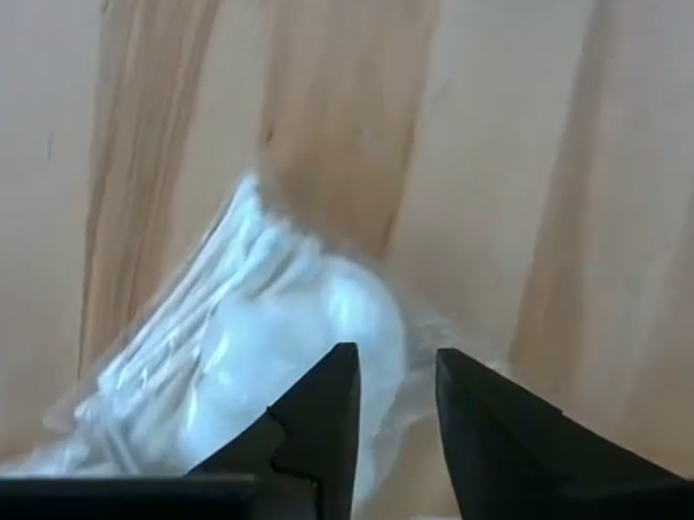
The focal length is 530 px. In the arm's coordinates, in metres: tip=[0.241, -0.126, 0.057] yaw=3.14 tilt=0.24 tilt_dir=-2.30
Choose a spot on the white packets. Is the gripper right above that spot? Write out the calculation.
White packets: pixel (331, 329)
Where the gripper would land: (366, 323)
Offset right in the picture ≈ -0.009 m
Offset up in the picture ≈ -0.001 m
Picture right, in the arm's axes = (cos(yaw), sin(yaw)) = (cos(3.14), sin(3.14)) = (-1.000, 0.002)
Picture up, in the arm's axes = (-sin(yaw), cos(yaw)) = (-0.002, -1.000)
Move = offset right × picture right + offset up × picture up = -0.009 × (-1.000, 0.002) + (-0.001) × (-0.002, -1.000) = (0.009, 0.001) m
Goal = tip + move = (0.241, -0.126) + (0.009, 0.001) = (0.250, -0.125) m
Distance to move = √(0.009² + 0.001²) = 0.009 m
Lined up (within 0.02 m)? 0.009 < 0.02, so yes
